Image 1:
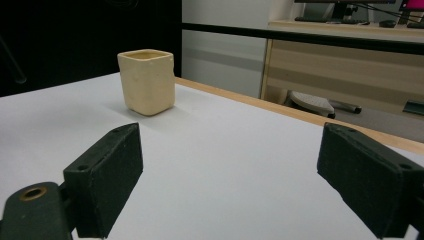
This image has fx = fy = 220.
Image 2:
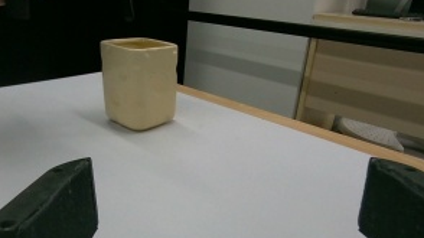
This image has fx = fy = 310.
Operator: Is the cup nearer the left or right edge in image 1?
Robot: Left.
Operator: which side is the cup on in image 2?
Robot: Left.
